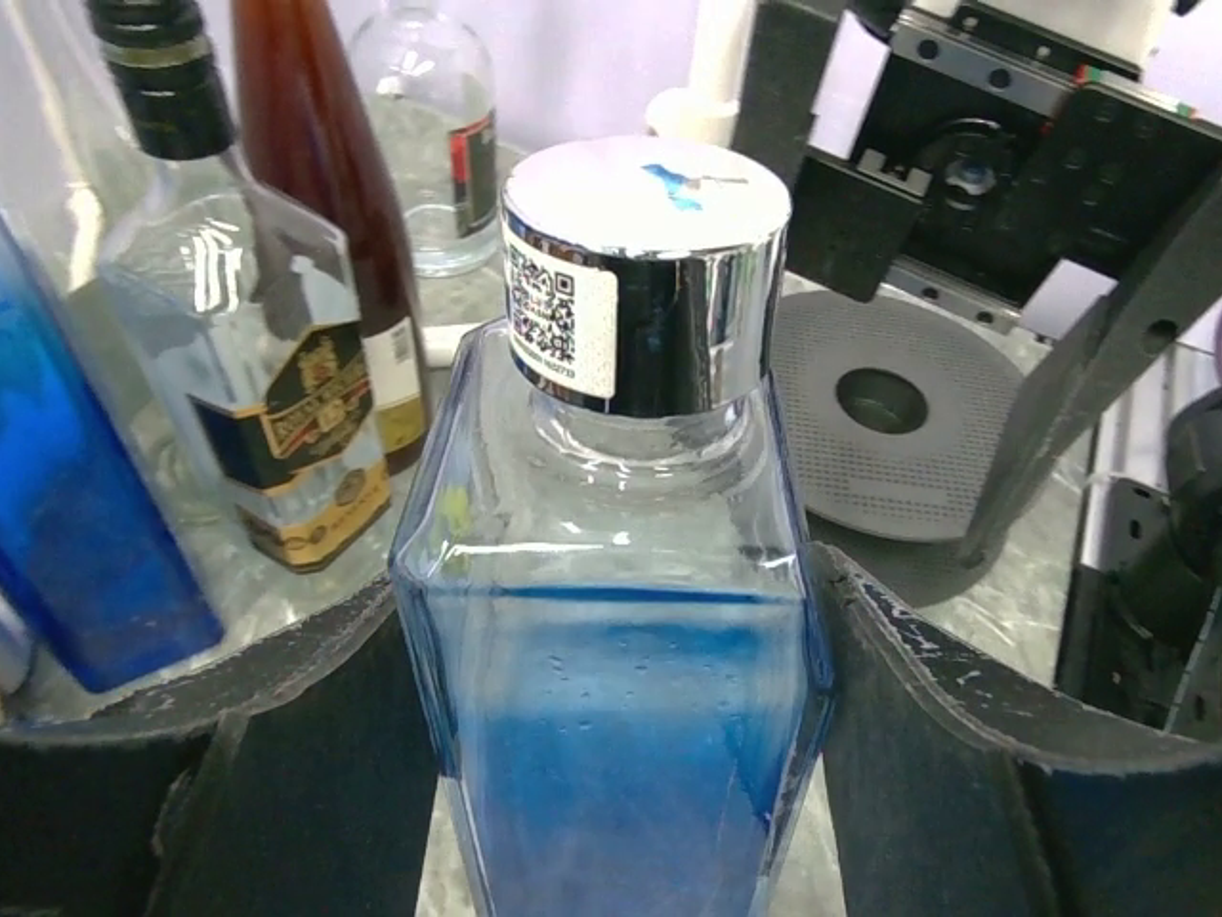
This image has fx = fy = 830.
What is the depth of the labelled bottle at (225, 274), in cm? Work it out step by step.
Actual size ~ 7.9 cm
Opposite edges: (125, 325), (328, 223)
Size in the image = sqrt((328 - 125)**2 + (325 - 223)**2) = 227 px
Distance = focal length * actual size / size in the image = 830 * 7.9 / 227 = 28.9 cm
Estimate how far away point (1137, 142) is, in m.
0.204
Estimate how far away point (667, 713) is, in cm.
11.8
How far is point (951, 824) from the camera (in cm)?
7.1
